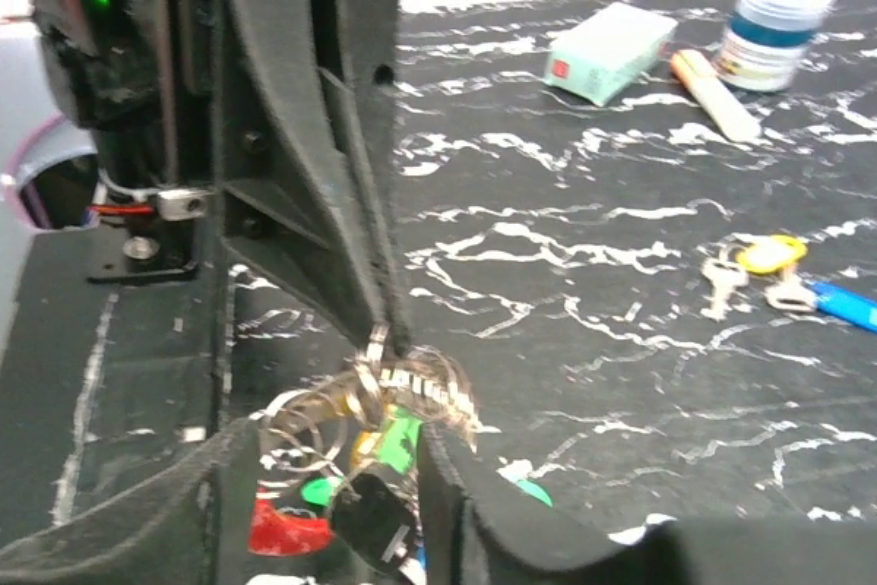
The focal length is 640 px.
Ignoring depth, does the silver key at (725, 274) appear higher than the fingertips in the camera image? yes
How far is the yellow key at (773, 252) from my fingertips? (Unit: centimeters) 37.3
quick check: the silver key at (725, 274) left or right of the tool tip right
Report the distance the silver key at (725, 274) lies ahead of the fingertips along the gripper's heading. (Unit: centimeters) 20.5
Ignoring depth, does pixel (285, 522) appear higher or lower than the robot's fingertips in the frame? lower
